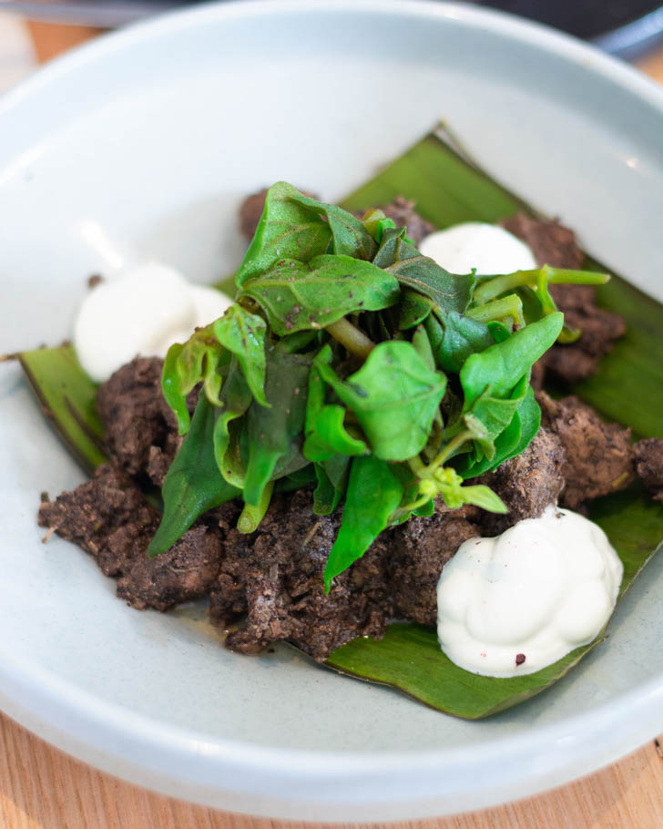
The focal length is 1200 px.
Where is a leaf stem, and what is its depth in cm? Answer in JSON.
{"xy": [533, 278], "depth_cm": 35.1}
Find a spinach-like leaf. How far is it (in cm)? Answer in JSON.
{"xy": [191, 482], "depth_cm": 33.3}
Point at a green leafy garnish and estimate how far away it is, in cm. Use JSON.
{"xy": [361, 375], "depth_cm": 29.0}
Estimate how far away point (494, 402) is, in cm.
30.8
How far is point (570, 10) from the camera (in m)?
0.52
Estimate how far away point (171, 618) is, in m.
0.36
